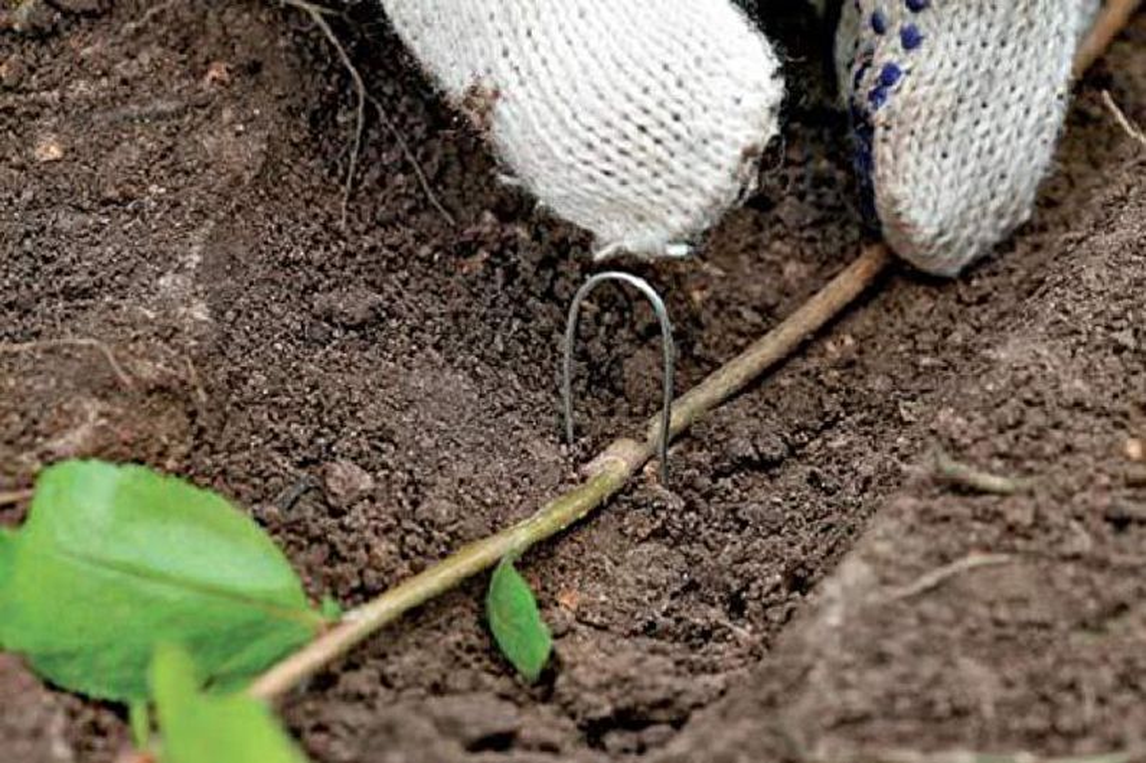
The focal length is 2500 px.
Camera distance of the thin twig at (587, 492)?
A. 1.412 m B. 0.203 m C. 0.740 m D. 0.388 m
D

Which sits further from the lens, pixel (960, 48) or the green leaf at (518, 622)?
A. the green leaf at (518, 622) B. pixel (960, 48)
B

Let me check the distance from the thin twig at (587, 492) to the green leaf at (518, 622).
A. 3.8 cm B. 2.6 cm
A

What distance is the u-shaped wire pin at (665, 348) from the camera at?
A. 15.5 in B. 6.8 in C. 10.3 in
A

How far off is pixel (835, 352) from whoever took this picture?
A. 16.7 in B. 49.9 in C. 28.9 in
A

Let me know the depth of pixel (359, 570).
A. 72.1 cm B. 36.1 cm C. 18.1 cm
B

